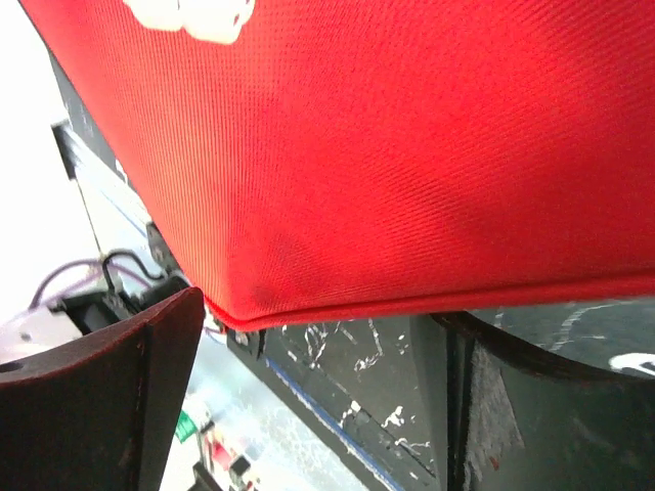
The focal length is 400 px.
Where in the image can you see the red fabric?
[409,153]

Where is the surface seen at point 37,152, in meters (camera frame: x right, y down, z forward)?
(-0.389, -0.129, 0.533)

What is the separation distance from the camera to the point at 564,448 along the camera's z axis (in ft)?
0.20

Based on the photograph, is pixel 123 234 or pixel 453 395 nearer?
pixel 453 395

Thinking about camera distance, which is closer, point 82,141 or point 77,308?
point 77,308

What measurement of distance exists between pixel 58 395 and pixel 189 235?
107 mm

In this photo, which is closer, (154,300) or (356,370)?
(356,370)

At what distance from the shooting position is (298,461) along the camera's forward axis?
0.54 m

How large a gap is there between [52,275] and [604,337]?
74.9 cm

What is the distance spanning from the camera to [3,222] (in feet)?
1.83

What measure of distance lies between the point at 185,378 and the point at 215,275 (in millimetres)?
55

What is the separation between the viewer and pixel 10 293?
2.070ft

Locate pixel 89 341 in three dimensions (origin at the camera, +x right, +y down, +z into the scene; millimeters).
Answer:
(-55, 21, 92)

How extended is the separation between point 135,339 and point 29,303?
0.74 meters

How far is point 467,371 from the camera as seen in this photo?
92 mm

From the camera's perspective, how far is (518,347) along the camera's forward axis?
0.09m

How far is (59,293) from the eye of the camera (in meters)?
0.67

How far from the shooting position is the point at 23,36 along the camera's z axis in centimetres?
43.5
